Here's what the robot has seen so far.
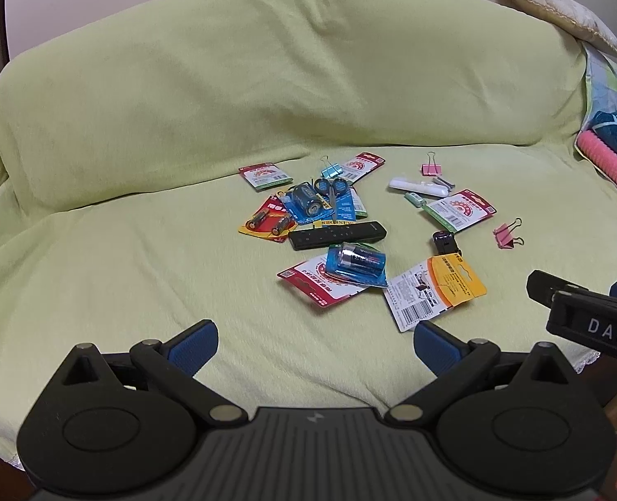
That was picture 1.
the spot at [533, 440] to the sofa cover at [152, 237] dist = 0.531 m
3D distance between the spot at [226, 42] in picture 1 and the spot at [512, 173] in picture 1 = 0.677 m
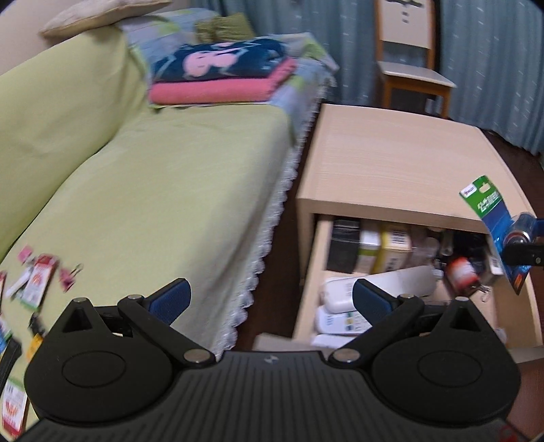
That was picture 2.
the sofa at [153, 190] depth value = 0.454 m
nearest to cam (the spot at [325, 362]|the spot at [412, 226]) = the spot at [325, 362]
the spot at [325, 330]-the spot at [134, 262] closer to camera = the spot at [325, 330]
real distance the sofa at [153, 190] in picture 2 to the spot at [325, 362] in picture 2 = 0.478 m
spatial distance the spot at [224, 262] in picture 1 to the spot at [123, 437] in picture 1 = 0.379 m
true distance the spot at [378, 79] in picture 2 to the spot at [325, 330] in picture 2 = 1.547 m
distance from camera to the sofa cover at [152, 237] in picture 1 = 0.470 m
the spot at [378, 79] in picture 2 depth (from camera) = 1.295 m
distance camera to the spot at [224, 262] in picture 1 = 0.416 m
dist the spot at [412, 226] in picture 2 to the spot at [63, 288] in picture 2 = 0.560 m
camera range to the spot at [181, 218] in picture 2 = 0.400 m
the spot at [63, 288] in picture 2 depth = 0.303 m
